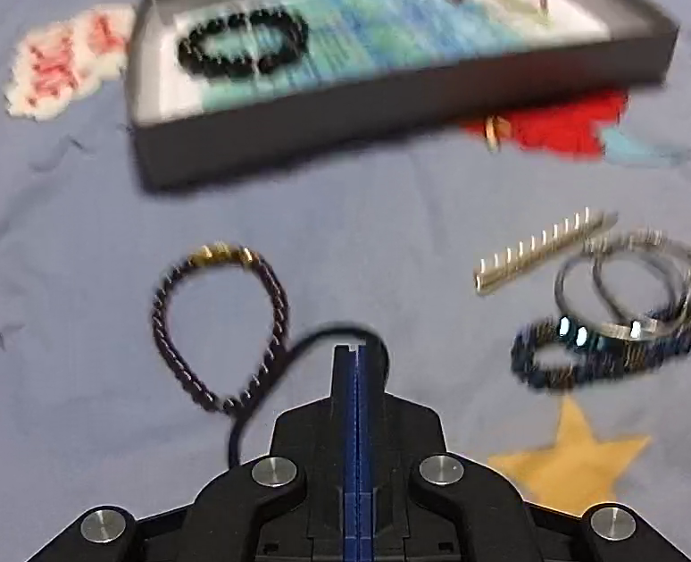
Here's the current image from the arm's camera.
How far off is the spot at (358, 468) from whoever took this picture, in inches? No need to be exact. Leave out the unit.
3

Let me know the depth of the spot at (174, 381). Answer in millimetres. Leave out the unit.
174

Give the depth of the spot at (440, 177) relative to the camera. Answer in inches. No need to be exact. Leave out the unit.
9

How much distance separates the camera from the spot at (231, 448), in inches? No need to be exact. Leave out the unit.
6

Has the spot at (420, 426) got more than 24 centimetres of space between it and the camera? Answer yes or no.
No.

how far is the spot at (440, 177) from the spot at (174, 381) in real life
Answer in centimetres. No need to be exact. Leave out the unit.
14

